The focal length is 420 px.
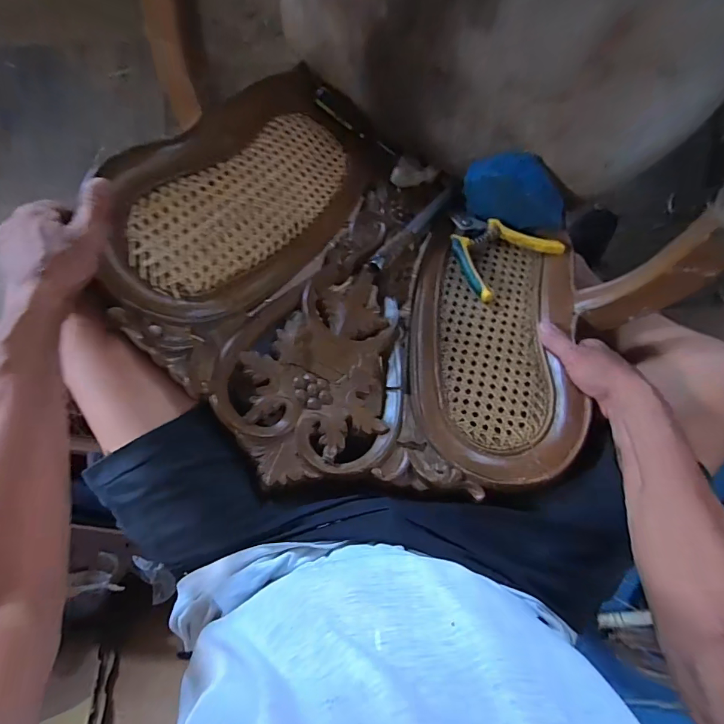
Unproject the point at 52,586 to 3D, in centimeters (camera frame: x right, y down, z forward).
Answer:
(-22.2, 16.1, 27.6)

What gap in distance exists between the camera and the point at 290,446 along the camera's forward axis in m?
0.442

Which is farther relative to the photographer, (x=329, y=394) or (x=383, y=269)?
(x=383, y=269)

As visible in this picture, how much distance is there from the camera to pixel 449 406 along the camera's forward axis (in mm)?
493

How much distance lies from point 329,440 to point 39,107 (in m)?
1.020

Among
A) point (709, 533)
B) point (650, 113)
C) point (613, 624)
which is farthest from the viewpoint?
point (613, 624)

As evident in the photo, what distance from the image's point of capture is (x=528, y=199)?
1.946 feet

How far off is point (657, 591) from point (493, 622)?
0.163 meters

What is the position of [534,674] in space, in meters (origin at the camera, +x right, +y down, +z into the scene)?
(0.102, 0.188, 0.241)

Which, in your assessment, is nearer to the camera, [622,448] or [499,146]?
[622,448]

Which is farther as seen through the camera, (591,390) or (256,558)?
(591,390)

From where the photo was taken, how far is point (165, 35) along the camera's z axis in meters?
0.443

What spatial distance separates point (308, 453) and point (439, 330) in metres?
0.235

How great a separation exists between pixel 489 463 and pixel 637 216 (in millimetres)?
805

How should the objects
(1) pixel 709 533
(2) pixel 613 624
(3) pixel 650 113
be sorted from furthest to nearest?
(2) pixel 613 624 → (3) pixel 650 113 → (1) pixel 709 533

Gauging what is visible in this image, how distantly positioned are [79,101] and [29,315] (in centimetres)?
88.2

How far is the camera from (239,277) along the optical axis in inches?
18.94

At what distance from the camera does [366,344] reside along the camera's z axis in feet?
1.698

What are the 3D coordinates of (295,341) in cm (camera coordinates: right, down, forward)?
(-8.0, -2.3, 48.5)

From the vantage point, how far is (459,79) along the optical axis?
1.830 ft

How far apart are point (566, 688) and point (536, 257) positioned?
1.684 feet

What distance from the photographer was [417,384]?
1.657ft

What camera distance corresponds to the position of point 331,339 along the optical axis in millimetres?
501
